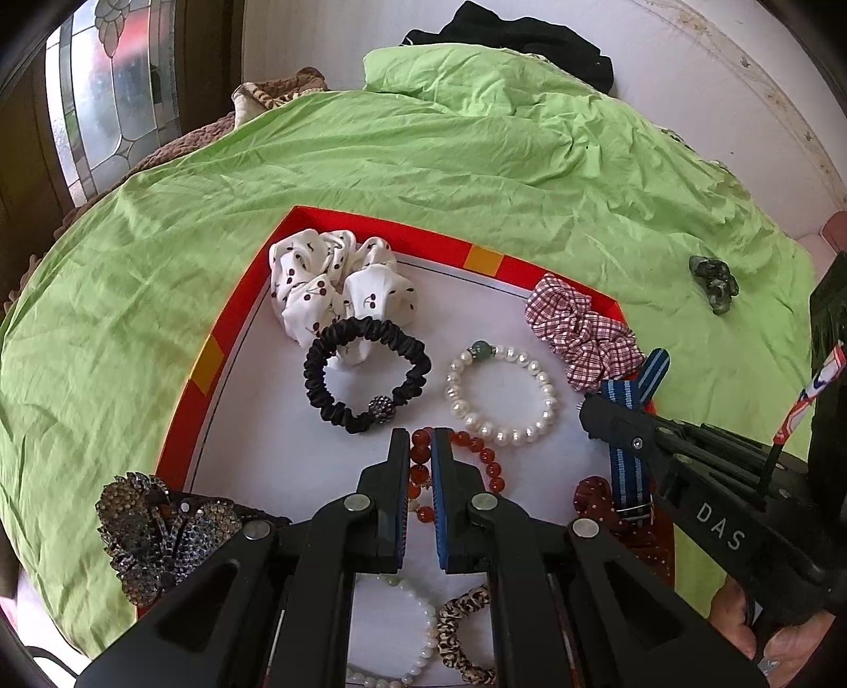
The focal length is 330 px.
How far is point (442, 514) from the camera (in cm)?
7.7
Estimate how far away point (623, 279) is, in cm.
30.3
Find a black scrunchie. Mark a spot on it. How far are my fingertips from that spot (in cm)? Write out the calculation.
Where the fingertips would meet: pixel (420, 439), depth ≈ 13.1 cm
Black scrunchie: pixel (339, 333), depth ≈ 14.6 cm
Forward = object depth − fingertip depth = 14.6 − 13.1 = 1.5 cm
Right of the fingertips ≈ -3.7 cm
Down from the fingertips ≈ -4.5 cm
Straight-line distance = √(forward² + right² + down²) = √(1.5² + (-3.7)² + (-4.5)²) = 6.0 cm
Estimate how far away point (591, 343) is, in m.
0.188
